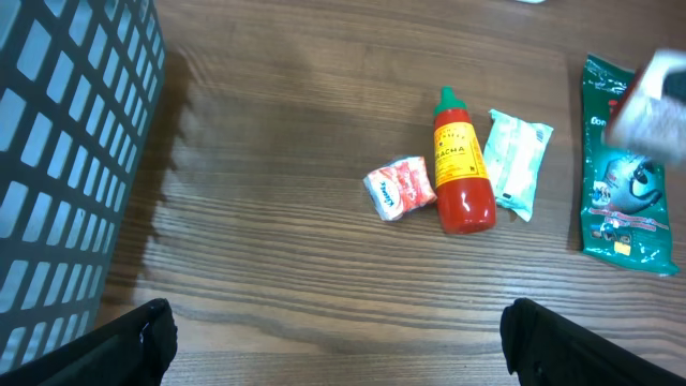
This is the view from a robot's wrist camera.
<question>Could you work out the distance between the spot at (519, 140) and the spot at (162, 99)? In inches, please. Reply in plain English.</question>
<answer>roughly 16.3 inches</answer>
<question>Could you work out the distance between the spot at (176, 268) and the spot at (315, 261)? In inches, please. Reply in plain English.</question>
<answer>roughly 5.5 inches</answer>
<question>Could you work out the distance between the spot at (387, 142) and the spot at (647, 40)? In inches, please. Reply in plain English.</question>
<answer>roughly 19.3 inches</answer>
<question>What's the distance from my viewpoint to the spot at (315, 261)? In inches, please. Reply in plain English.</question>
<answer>Close to 14.6 inches.</answer>
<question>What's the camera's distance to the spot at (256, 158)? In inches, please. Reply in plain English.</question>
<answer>Maybe 15.2 inches.</answer>
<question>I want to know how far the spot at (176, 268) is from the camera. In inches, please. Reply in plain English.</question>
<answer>Depth: 13.5 inches.</answer>
